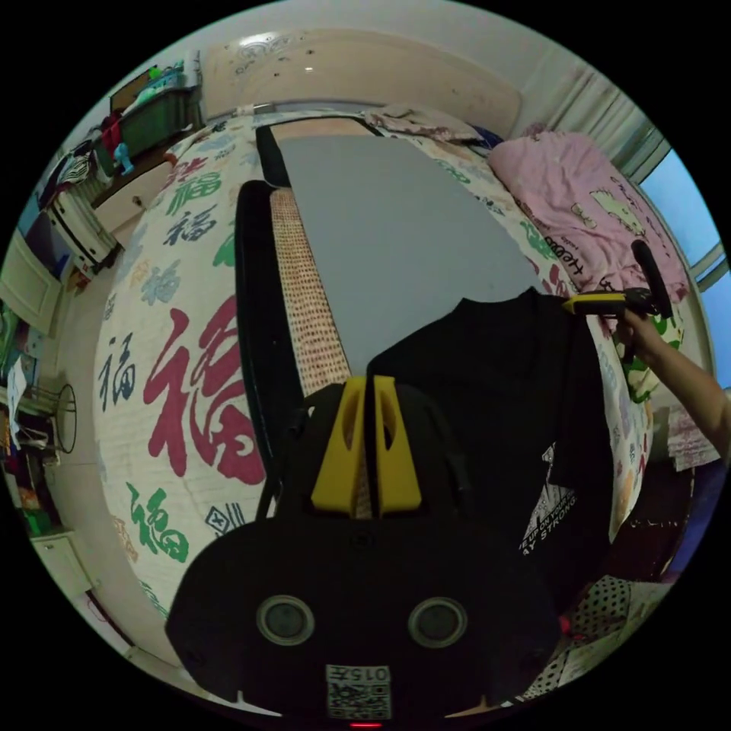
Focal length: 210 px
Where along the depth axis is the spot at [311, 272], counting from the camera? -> 240 millimeters
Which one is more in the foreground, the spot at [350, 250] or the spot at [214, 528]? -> the spot at [214, 528]
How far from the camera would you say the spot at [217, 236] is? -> 238 millimeters
